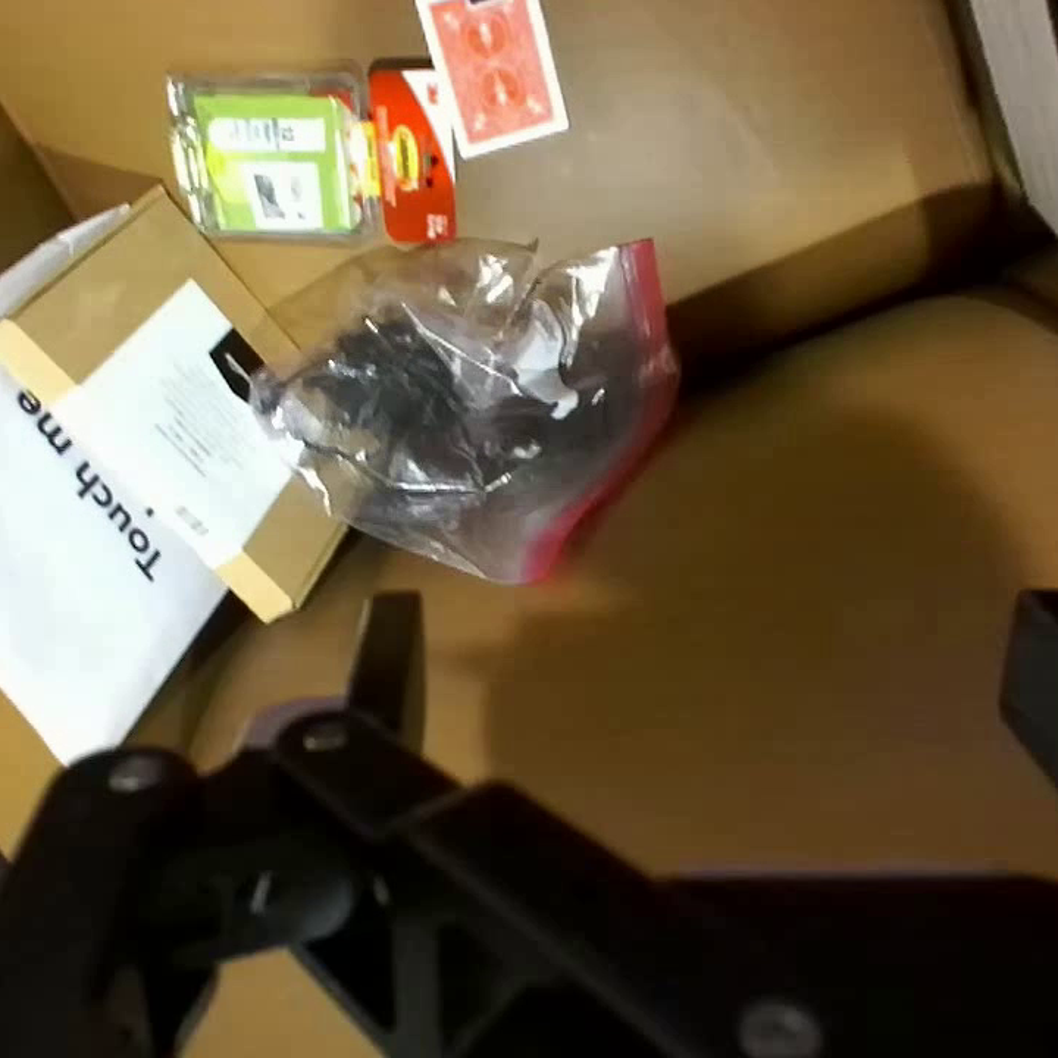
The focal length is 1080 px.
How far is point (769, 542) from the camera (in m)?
0.557
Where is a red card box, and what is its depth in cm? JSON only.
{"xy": [497, 72], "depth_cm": 62.1}
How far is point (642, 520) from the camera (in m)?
0.622
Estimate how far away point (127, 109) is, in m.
0.687
